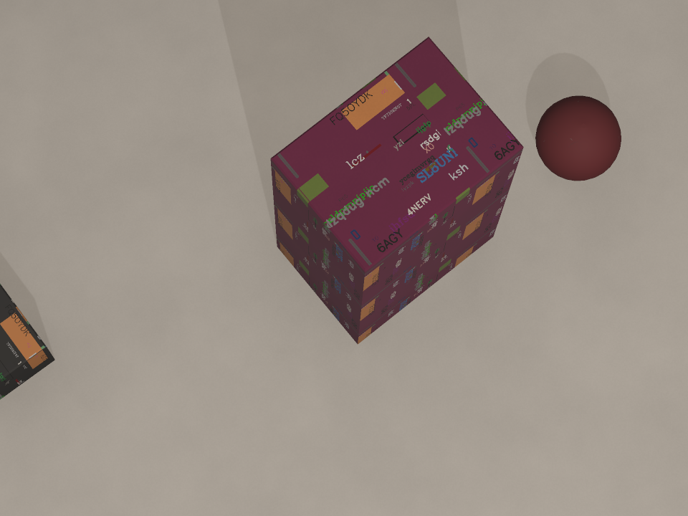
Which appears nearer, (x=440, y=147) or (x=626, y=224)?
(x=440, y=147)

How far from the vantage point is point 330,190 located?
2.979 feet

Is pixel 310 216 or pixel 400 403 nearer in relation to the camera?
pixel 310 216

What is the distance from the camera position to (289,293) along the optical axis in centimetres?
106.3

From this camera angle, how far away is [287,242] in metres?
1.03

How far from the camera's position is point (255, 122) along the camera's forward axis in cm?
108.4

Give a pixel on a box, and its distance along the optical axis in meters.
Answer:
(393, 189), 0.908 meters

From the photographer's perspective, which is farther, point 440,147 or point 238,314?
point 238,314

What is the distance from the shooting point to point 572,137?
104.1 centimetres

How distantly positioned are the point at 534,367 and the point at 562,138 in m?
0.12

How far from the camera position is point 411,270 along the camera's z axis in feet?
3.22

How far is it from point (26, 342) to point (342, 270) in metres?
0.17

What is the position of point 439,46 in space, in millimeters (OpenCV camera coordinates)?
(50, -109, 1094)

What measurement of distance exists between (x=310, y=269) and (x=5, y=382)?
0.518 ft

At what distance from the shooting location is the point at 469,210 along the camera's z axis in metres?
0.95

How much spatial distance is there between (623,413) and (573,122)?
14.7cm

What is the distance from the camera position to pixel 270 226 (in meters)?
1.07

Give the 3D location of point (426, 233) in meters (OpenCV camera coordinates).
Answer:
(0.036, -0.011, 0.928)
